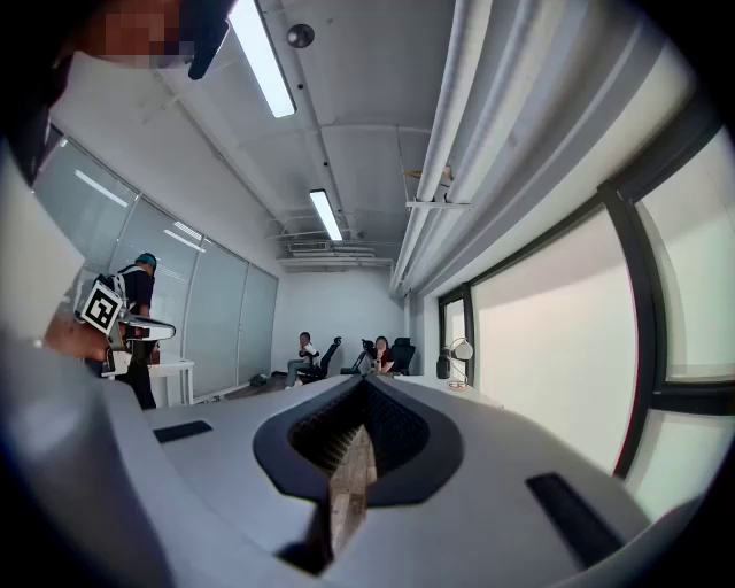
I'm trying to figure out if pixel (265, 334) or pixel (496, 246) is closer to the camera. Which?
Pixel (496, 246).
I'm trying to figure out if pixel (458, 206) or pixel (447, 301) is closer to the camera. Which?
Pixel (458, 206).
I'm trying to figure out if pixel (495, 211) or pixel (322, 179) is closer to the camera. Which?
Pixel (495, 211).
